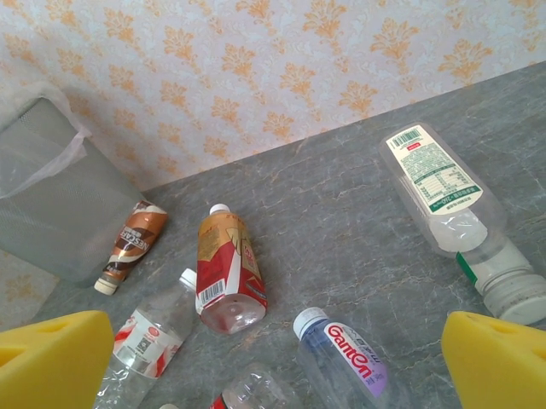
<question>Discarding the one that sits lower in the picture, which of the white-labelled bottle at column 431, row 175 or the purple-labelled bottle at column 350, row 362 is kept?</question>
<answer>the white-labelled bottle</answer>
<question>Annotating this image, I draw a line starting at the purple-labelled bottle at column 350, row 362 and ending at the gripper. Does it head left or right?</question>
<answer>left</answer>
<question>For 'the gripper does not have the white-labelled bottle at column 431, row 175 on its ___ side' to be accurate in the camera view, which word goes in the blank, left or right?</question>
<answer>left</answer>
